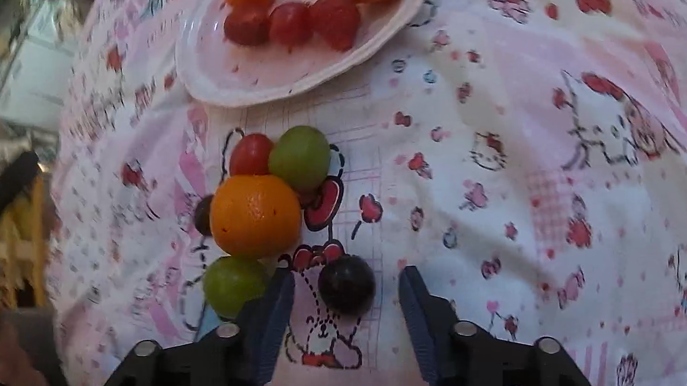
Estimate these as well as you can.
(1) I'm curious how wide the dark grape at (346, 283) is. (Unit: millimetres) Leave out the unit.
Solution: 25
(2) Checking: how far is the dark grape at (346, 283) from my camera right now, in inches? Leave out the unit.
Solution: 4.6
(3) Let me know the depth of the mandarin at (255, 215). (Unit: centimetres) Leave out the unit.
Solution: 11.8
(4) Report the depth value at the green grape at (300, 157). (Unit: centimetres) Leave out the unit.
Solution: 13.5
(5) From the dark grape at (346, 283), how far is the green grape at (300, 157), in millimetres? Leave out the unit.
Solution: 61
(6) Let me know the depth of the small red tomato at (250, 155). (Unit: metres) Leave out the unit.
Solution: 0.147
